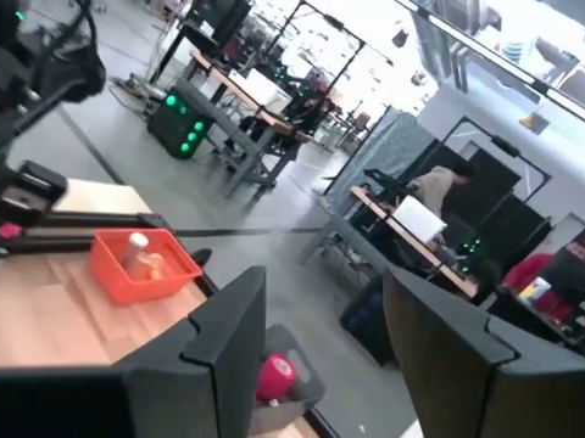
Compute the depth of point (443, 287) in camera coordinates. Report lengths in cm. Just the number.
301
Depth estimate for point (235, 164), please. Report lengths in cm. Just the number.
388
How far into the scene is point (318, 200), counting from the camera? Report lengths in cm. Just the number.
521
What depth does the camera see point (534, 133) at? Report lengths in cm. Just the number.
377
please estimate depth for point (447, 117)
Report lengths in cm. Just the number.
405
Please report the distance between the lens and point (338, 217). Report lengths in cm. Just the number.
347
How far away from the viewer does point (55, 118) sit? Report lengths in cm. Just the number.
281
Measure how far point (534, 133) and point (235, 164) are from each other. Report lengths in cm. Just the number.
290
